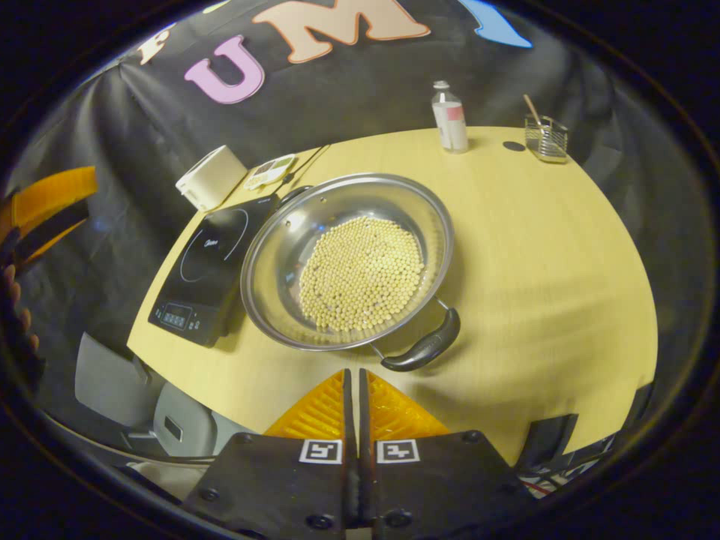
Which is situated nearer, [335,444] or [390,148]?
[335,444]

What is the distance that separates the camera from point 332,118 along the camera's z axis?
1.859 feet

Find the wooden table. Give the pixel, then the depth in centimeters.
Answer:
[547, 247], 27.3 centimeters

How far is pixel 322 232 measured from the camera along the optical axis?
39.3 centimetres

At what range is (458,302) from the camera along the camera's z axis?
0.907ft

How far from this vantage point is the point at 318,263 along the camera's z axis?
14.69 inches

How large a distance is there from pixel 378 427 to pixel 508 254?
11.95 inches

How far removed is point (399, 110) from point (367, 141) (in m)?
0.142

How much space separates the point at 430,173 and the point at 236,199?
538 millimetres

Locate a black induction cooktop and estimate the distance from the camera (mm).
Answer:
(205, 262), 383 mm

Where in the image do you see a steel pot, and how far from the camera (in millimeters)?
[292, 225], 366 millimeters

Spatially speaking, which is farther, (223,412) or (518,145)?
(518,145)

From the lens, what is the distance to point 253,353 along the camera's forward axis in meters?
0.312

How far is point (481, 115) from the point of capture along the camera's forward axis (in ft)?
1.566

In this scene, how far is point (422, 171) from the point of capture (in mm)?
448

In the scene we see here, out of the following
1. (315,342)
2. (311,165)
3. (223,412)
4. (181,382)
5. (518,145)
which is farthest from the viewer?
(311,165)

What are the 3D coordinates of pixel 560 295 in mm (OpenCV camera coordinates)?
(260, 34, 231)

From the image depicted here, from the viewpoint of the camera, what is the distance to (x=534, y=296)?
245mm

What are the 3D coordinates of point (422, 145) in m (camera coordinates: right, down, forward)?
(0.156, -0.349, 0.511)

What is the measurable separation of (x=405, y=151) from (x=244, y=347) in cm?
57.9
